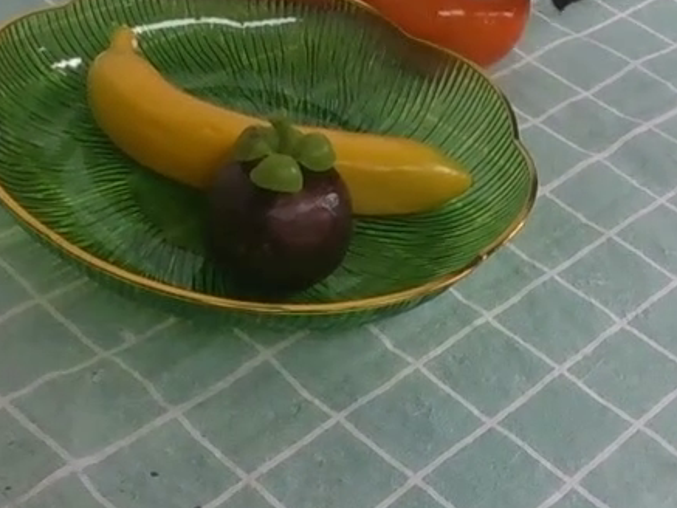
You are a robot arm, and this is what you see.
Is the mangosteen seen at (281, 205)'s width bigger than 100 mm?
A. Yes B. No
B
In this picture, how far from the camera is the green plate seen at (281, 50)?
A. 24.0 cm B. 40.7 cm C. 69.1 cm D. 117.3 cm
C
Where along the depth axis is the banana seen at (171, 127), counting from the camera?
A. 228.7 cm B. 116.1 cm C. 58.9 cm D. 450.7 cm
C
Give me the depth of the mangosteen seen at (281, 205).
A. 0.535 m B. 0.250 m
A
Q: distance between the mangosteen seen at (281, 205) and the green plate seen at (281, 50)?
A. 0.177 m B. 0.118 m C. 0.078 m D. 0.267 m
A
